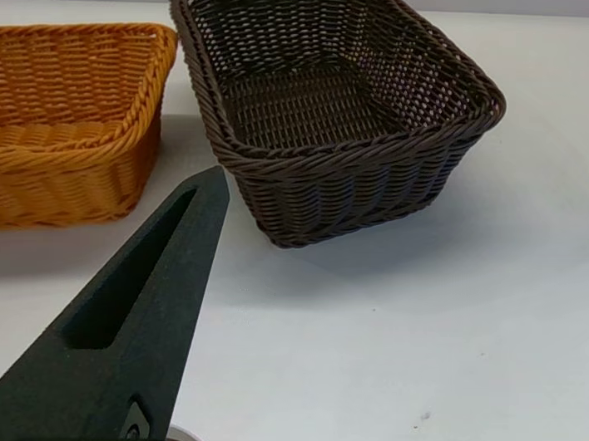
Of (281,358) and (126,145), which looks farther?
(126,145)

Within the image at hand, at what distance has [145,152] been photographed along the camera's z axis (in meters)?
0.428

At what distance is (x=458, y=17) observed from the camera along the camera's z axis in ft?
2.253

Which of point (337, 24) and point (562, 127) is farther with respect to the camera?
point (337, 24)

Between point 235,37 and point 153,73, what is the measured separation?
139 mm

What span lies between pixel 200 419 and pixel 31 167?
0.610ft

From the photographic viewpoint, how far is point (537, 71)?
560 mm

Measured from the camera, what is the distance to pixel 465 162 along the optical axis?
0.444 metres

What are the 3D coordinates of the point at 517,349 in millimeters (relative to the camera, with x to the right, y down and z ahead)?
(131, 76, 301)

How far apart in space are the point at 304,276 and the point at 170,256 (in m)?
0.267

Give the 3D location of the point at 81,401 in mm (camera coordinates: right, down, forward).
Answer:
(-26, 23, 74)

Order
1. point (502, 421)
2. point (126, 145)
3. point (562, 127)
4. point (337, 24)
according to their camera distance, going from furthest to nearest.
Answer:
point (337, 24)
point (562, 127)
point (126, 145)
point (502, 421)

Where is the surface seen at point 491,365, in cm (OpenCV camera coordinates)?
(11.2, 8.3, 29.5)

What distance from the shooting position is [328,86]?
1.809 ft

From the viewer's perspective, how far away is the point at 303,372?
30.8 centimetres

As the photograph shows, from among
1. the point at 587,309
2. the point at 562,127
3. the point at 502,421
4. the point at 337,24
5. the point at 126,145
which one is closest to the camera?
the point at 502,421

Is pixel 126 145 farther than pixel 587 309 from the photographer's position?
Yes

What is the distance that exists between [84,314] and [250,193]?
250 millimetres

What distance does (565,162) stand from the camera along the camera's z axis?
1.416ft

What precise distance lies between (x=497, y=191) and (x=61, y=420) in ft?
1.286

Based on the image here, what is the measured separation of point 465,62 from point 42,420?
1.224 ft

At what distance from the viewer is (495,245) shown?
0.365m

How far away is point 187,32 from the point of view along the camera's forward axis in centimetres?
43.5
